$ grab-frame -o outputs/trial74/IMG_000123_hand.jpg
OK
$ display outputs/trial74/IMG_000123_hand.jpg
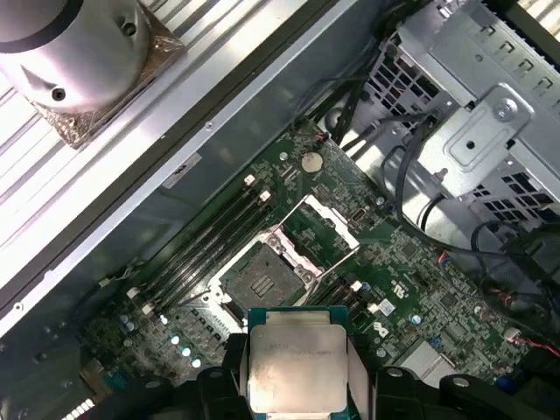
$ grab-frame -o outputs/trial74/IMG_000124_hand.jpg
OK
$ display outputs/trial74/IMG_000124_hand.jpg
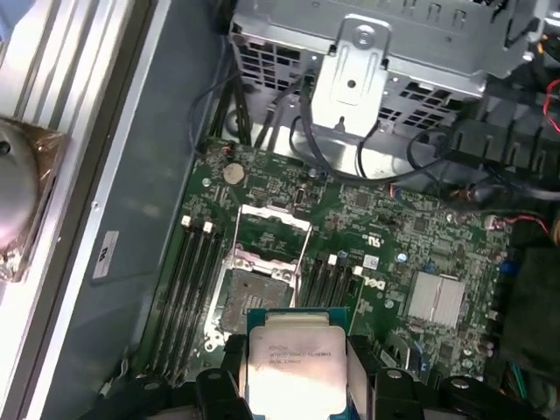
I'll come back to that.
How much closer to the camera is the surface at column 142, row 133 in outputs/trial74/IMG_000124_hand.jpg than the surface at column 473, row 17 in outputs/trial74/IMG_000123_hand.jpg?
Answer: 4.7cm
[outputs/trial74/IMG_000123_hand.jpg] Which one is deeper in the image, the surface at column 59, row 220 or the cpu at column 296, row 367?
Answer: The surface at column 59, row 220
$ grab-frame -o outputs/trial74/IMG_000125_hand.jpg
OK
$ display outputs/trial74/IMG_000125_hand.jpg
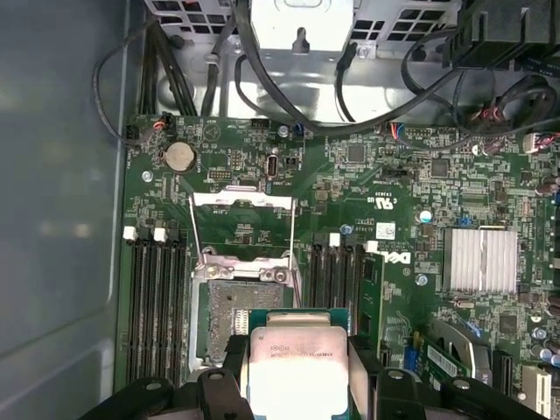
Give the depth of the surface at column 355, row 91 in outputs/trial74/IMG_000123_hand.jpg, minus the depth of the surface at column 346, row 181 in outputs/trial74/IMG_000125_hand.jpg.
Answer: 9.7cm
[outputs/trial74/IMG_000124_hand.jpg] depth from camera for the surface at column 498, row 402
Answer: Roughly 9.6cm
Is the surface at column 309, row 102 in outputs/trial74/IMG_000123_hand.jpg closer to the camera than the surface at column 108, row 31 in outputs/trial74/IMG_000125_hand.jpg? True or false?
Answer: False
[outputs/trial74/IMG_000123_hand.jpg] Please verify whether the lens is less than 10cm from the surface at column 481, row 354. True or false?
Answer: False
